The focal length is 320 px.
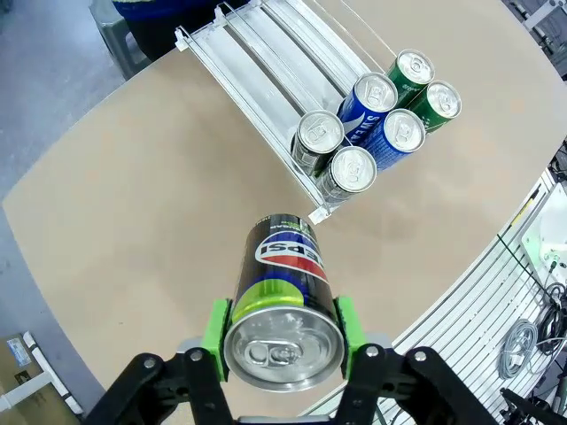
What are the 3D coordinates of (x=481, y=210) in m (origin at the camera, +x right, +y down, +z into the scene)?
(0.342, -0.008, 0.482)

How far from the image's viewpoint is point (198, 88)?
46.5 centimetres

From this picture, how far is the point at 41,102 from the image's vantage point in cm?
129.5

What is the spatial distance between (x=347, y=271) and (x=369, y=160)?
181 millimetres

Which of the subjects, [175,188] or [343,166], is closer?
[343,166]

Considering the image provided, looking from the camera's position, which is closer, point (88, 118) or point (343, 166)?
point (343, 166)

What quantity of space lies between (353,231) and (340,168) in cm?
14.8

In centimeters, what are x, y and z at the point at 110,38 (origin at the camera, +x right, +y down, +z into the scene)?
(-70.0, -71.0, 100.9)

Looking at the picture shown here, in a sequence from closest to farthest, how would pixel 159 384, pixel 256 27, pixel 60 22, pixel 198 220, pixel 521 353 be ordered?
pixel 159 384 < pixel 198 220 < pixel 256 27 < pixel 521 353 < pixel 60 22

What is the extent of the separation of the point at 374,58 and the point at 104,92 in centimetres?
138.6

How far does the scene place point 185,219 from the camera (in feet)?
1.46

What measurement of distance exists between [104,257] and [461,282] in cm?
67.9

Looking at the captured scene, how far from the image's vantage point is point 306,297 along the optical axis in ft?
0.39

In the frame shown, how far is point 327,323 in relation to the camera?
114 millimetres

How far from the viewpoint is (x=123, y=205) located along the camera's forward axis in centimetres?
44.1

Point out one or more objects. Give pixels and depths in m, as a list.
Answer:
- white dispenser (257,61): 0.473 m

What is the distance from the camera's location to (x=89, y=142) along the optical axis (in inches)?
17.53

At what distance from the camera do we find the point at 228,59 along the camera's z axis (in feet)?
1.53
